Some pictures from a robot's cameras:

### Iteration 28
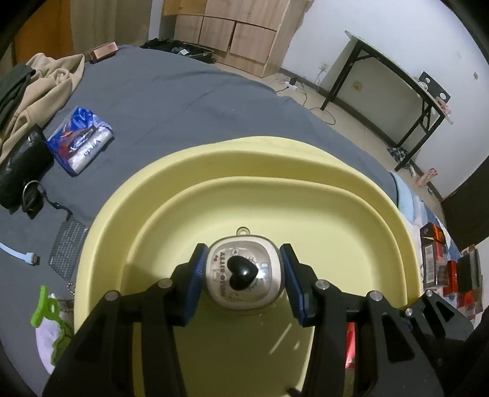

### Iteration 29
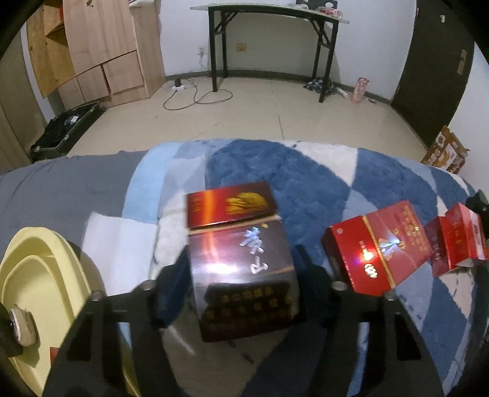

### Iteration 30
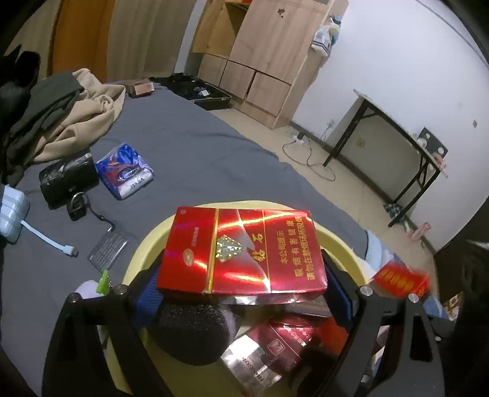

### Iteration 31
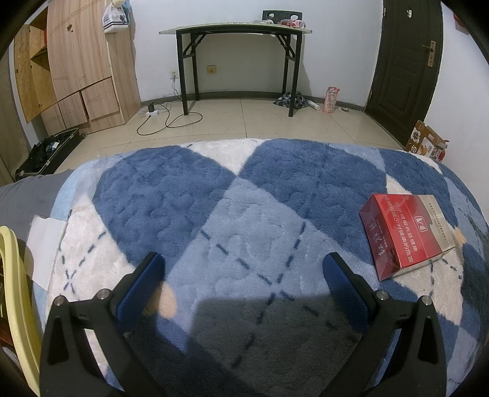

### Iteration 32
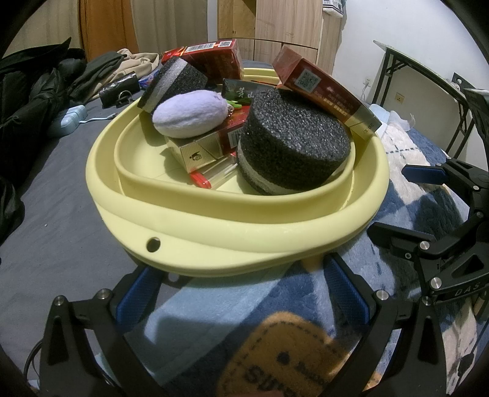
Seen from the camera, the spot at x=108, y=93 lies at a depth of 28cm.
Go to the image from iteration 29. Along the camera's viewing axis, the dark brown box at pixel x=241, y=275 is 9cm out.
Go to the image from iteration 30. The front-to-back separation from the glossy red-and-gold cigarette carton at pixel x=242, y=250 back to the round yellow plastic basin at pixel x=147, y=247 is 4cm.
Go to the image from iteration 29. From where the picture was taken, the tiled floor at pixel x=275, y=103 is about 111cm away.
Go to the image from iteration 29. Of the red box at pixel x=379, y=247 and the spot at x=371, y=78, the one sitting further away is the spot at x=371, y=78.
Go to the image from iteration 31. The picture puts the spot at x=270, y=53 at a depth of 123cm.
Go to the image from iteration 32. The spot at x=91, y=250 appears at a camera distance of 11cm.
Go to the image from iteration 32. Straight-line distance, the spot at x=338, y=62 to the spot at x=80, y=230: 213cm.
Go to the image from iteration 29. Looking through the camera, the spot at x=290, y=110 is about 106cm away.
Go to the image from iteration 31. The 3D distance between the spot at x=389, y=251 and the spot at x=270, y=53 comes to 177cm.
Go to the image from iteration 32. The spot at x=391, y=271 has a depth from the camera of 10cm.
